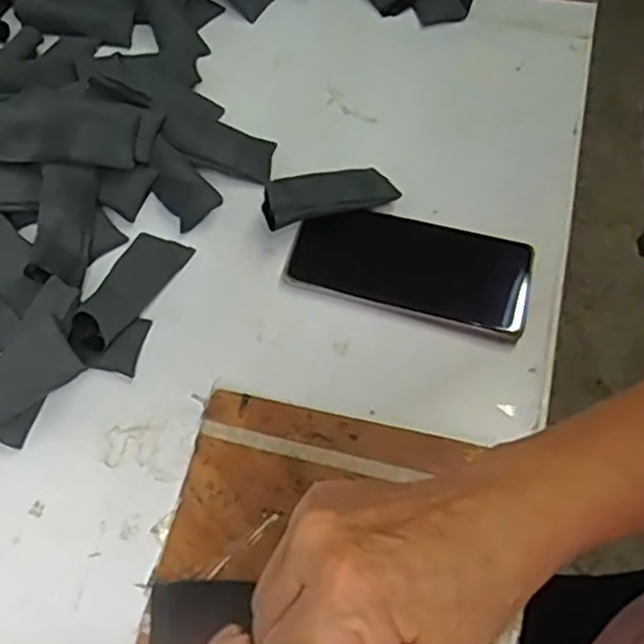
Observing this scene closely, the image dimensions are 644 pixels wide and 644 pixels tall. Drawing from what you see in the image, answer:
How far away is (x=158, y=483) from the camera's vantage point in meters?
0.433

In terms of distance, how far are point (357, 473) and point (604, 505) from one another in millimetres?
176

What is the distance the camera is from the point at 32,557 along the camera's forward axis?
41.1cm

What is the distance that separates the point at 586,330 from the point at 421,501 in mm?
1155

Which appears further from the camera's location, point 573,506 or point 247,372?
point 247,372

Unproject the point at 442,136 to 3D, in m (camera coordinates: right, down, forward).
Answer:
(0.094, -0.145, 0.558)

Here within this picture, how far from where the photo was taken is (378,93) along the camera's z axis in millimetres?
577

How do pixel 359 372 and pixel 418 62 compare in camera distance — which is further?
pixel 418 62

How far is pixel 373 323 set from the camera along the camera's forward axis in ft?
1.600

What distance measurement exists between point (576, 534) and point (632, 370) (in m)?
1.131

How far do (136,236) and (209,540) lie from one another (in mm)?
225

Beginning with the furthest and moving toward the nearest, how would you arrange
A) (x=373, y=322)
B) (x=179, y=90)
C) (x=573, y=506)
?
(x=179, y=90) > (x=373, y=322) > (x=573, y=506)

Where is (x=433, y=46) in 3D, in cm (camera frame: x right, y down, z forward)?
(9.7, -24.1, 61.5)

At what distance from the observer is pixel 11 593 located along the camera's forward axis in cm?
40.1

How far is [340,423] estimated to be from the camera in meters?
0.442

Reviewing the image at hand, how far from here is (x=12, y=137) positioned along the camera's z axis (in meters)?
0.480

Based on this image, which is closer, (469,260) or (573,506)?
(573,506)

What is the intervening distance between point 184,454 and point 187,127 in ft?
0.799

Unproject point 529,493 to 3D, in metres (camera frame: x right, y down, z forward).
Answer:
(0.073, 0.060, 0.272)

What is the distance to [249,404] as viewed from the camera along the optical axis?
447mm

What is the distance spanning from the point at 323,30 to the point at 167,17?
0.460 ft

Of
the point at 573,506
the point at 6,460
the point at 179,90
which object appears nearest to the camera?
the point at 573,506

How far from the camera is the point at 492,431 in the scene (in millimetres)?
458
